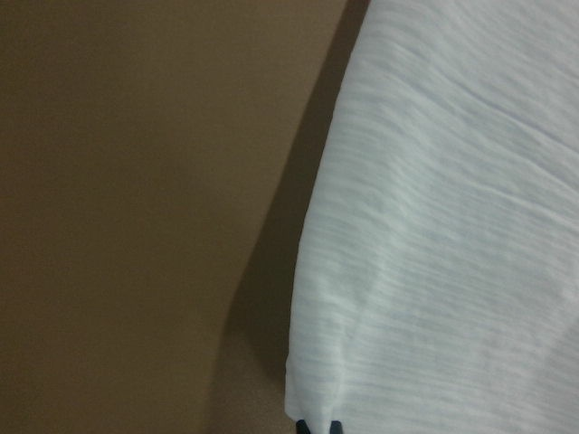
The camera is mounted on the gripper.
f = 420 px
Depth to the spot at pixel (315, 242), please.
6.5 inches
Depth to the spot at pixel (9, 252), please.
5.9 inches
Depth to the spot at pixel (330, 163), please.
6.6 inches
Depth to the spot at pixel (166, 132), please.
6.2 inches
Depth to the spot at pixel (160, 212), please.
6.2 inches
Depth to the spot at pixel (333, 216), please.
6.6 inches
